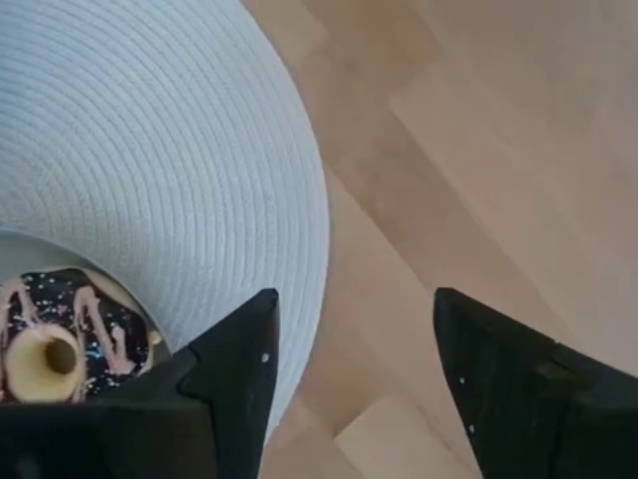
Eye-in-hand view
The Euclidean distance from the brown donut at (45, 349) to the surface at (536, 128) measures 0.277 m.
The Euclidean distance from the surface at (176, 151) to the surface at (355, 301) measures 0.123 m.
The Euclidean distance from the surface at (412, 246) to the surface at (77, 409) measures 0.214 m.
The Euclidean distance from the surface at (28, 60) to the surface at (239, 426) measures 0.229 m.
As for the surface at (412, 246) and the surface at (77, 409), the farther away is the surface at (412, 246).
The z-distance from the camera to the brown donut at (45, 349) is 0.191 m.
